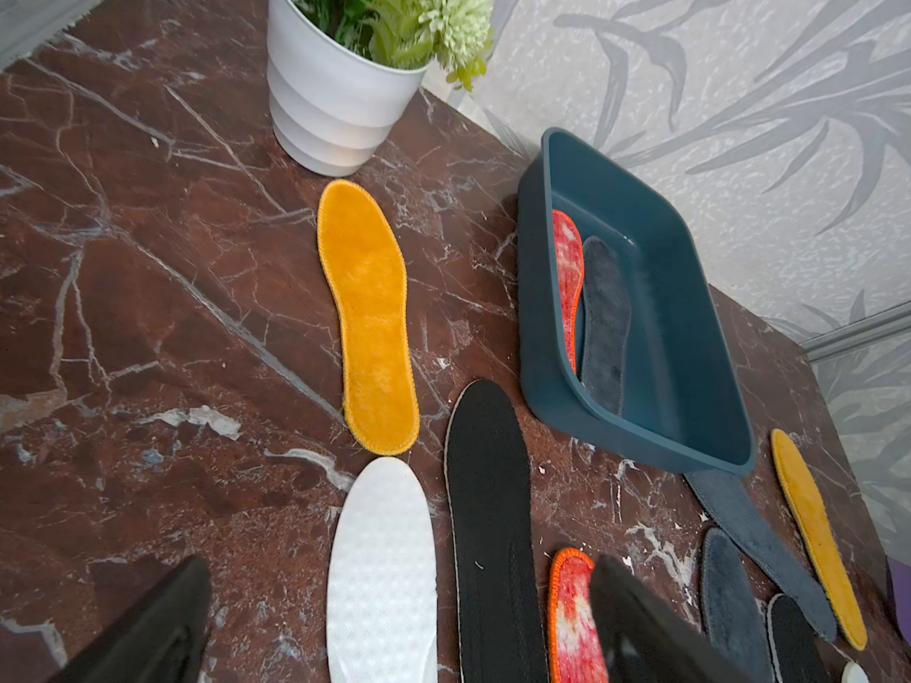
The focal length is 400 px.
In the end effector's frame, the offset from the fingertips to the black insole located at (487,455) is 0.066 m to the right, 0.124 m down and 0.187 m forward.
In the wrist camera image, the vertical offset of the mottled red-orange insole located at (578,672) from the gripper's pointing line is 0.225 m down.
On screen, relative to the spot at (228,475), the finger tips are lower.
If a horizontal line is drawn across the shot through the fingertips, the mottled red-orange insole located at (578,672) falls below it.
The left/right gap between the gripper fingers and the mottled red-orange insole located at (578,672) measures 0.122 m to the right.
